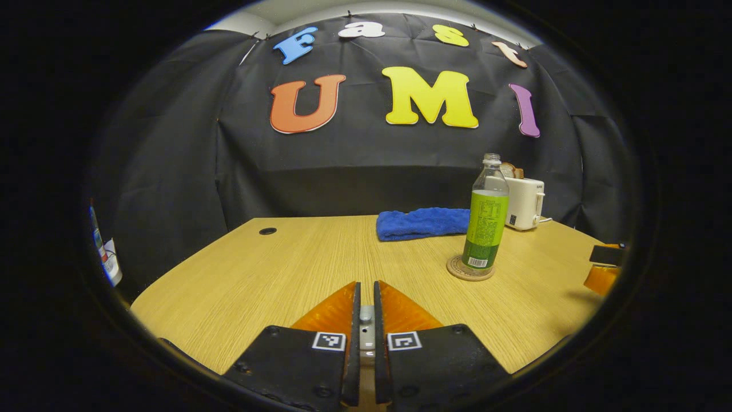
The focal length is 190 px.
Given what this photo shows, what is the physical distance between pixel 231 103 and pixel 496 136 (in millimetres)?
1149

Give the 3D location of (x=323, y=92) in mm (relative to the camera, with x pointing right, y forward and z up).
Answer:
(-162, 564, 520)

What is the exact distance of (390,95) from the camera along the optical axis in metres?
0.537

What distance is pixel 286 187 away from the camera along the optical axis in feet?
2.023

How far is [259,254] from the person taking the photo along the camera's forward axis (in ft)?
1.080

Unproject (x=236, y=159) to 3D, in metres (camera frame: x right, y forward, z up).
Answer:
(-0.540, 0.603, 0.240)

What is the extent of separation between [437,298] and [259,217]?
69.8 centimetres

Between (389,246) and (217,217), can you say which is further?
(217,217)

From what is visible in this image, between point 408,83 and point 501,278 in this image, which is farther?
point 408,83

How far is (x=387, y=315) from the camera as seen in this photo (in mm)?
95

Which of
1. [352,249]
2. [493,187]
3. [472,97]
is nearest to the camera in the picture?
[493,187]

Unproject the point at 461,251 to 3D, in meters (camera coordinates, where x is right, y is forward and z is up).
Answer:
(0.191, 0.320, -0.093)

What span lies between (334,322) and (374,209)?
540mm

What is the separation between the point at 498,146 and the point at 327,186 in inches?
26.44

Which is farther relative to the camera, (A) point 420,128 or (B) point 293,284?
(A) point 420,128

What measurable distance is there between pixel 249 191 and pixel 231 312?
60.9cm

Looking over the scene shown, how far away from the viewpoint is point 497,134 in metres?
0.507

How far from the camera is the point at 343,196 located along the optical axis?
613 mm

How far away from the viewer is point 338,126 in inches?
22.52

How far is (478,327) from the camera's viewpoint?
0.135 meters

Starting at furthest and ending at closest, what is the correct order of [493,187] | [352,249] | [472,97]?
[472,97], [352,249], [493,187]

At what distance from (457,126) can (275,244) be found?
0.701m

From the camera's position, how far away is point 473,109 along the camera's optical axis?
0.500 m
